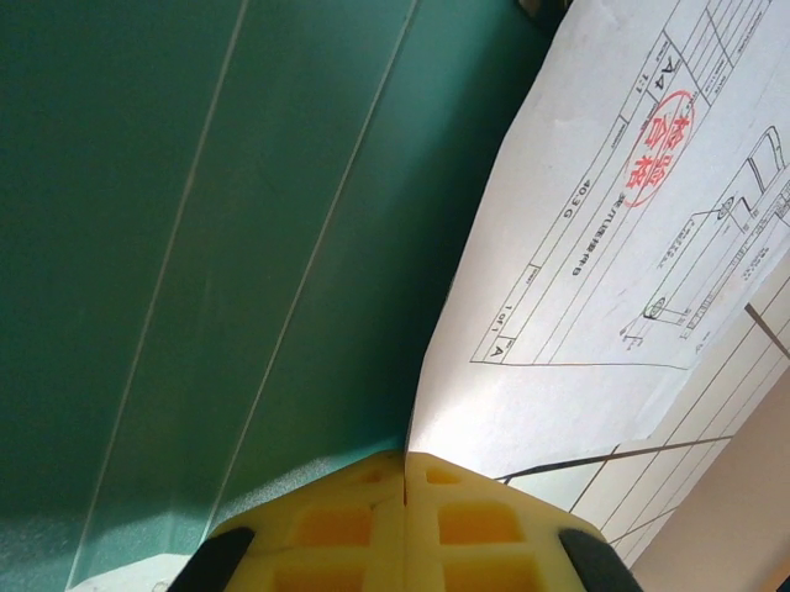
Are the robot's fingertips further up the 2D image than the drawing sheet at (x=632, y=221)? no
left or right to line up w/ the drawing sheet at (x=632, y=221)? right
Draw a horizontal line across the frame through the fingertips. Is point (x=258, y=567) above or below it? below
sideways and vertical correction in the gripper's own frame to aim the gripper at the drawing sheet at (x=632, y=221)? 6.1 centimetres to the right, then 3.4 centimetres up
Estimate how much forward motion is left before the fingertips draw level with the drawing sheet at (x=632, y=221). 5.4 centimetres
